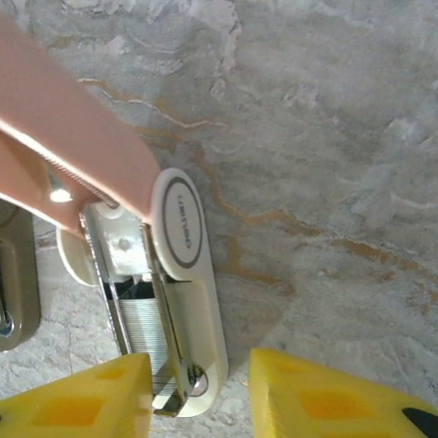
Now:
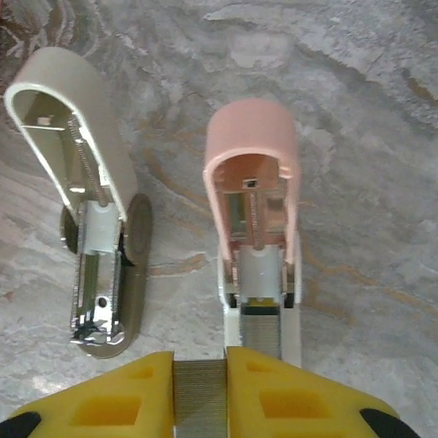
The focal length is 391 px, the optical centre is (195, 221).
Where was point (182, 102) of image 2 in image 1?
[29, 5]
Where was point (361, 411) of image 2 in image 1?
on the gripper
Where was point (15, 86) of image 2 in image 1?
out of view
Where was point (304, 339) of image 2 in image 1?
[230, 318]
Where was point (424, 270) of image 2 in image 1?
[399, 205]
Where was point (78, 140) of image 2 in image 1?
out of view
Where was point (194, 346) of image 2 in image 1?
[101, 331]
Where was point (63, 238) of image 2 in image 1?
out of view
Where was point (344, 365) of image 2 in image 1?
[288, 352]
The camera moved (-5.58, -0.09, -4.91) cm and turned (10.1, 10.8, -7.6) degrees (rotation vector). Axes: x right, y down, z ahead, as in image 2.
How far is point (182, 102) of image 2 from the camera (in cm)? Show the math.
Same point in image 1: (29, 5)
Lens distortion: small
With the camera's turn undone = (29, 5) rotated by (-10.1, -10.8, 7.6) degrees = (-20, 48)
Parallax in x = -20 - 182 = -202 px
Pixels from centre = -20 - 195 = -215 px
Depth = (focal length * move right - pixels from centre * move ahead) / parallax = (391 * (-5.58) - (-215) * (-4.91)) / (-202) = (-2181.78 - 1055.65) / (-202) = -3237.43 / (-202) = 16.0 cm
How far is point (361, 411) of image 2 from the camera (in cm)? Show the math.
Same point in image 1: it moves with the camera, so can't triangulate
Estimated depth ~ 6.2 cm
